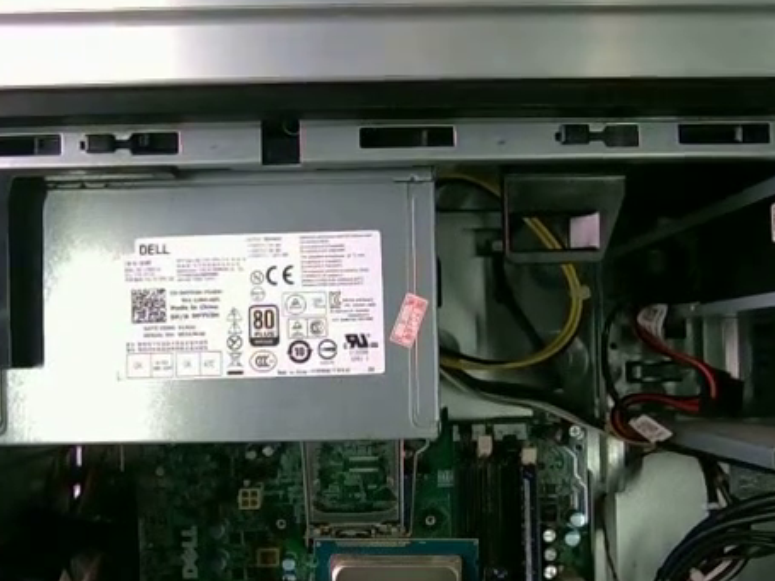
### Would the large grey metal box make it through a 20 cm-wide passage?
yes

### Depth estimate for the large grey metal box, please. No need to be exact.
20 cm

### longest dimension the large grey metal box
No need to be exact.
12 cm

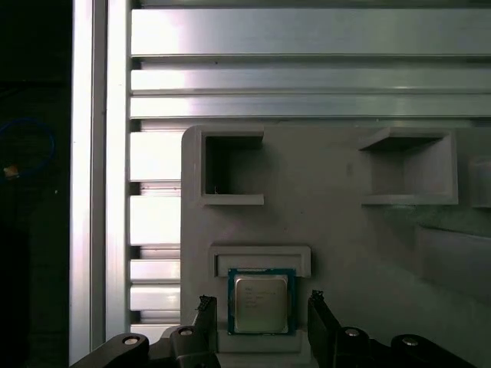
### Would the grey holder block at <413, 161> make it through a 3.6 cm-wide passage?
no

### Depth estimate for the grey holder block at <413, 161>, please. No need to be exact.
17 cm

